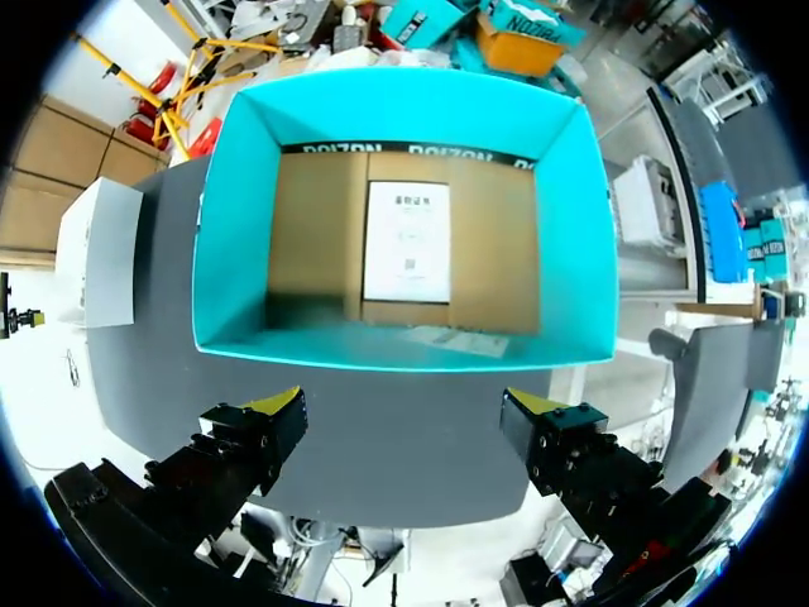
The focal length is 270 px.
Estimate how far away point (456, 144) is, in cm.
31.1
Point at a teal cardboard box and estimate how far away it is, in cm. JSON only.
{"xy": [234, 215], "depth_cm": 24.7}
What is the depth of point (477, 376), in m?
0.353
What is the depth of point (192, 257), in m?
0.348
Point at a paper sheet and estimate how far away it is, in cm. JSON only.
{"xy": [407, 242], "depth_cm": 34.6}
